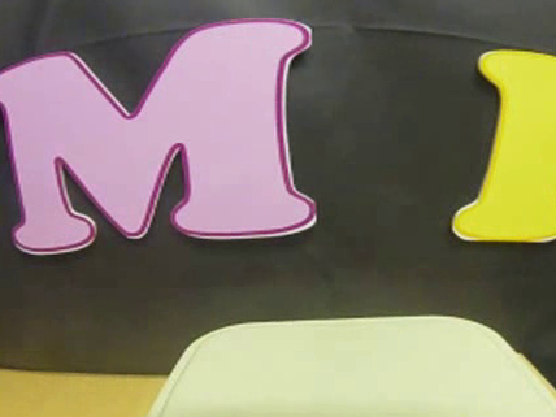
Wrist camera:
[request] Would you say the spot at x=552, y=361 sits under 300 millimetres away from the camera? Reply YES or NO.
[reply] NO
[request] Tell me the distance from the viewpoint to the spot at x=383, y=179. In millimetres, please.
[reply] 437
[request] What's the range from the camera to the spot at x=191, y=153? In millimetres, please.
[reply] 419
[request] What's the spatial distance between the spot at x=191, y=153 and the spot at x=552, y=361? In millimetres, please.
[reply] 707
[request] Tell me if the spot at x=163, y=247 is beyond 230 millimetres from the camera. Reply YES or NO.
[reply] YES
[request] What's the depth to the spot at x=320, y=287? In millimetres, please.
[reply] 495
